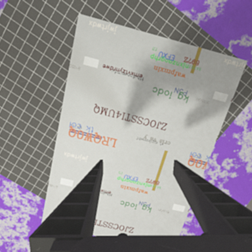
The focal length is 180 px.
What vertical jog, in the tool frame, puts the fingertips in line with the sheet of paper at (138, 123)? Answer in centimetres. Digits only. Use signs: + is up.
2.7

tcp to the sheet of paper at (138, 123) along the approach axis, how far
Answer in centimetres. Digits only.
7.1

